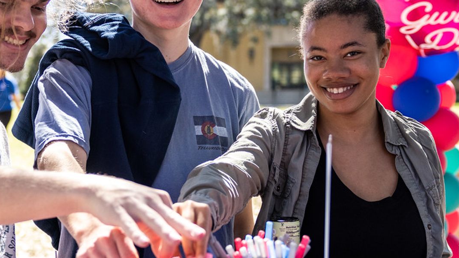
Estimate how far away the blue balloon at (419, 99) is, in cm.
400.4
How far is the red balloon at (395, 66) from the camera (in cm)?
398.0
